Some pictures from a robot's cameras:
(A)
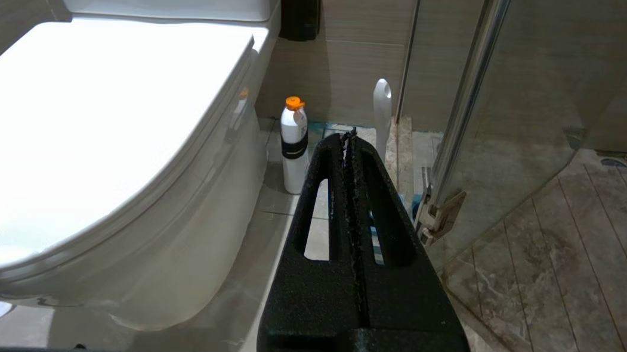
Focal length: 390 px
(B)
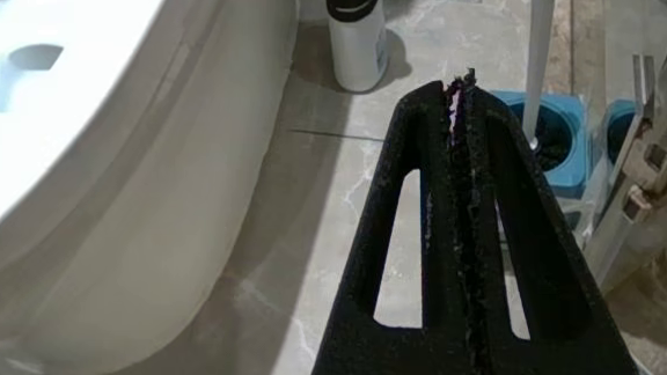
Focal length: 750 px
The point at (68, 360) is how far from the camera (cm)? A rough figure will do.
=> 65 cm
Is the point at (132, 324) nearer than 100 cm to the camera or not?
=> yes
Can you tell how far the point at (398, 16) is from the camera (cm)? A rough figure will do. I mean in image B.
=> 89 cm
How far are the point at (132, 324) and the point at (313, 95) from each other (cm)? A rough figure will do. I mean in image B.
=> 32 cm
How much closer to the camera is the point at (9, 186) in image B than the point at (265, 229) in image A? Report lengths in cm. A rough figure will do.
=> 46 cm
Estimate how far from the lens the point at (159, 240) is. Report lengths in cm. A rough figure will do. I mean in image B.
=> 62 cm
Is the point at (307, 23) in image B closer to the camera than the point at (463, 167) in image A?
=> no
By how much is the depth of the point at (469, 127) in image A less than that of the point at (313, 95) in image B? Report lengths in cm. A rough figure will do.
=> 44 cm
